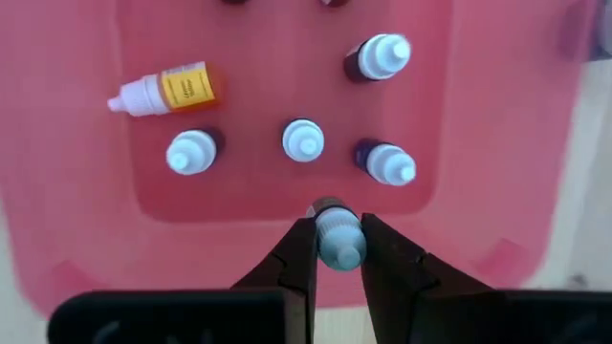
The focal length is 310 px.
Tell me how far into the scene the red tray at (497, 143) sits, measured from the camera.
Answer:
Close to 0.179 m.
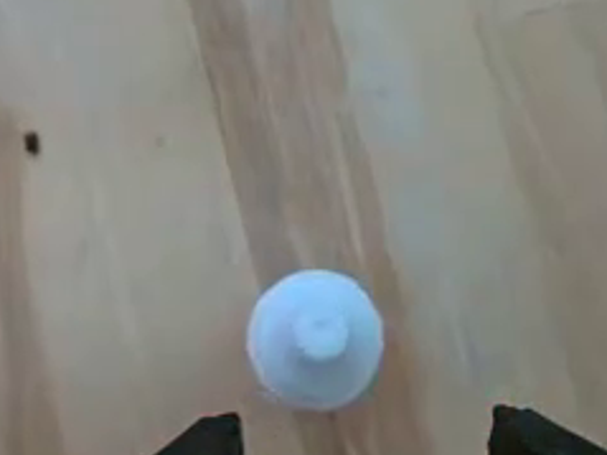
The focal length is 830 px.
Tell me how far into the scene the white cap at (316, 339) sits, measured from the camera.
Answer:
Close to 0.130 m.
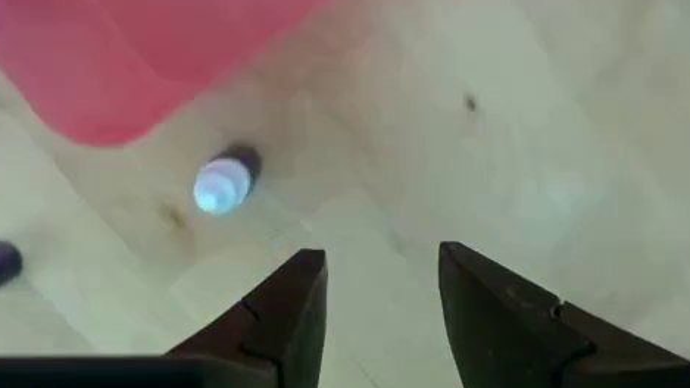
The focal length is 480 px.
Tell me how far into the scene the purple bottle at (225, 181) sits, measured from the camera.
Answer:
Close to 0.159 m.
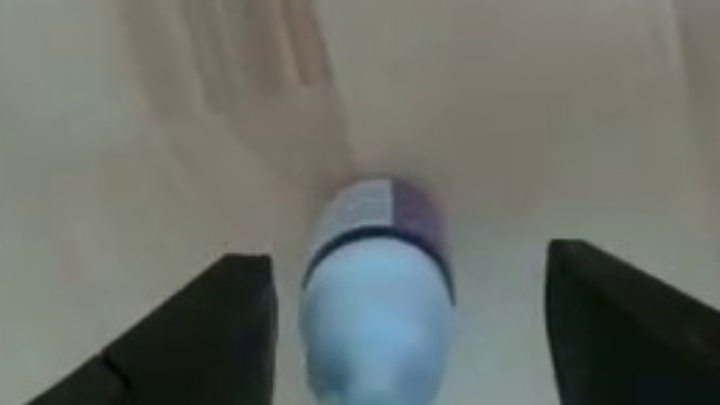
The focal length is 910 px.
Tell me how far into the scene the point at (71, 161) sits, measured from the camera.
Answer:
Close to 0.131 m.
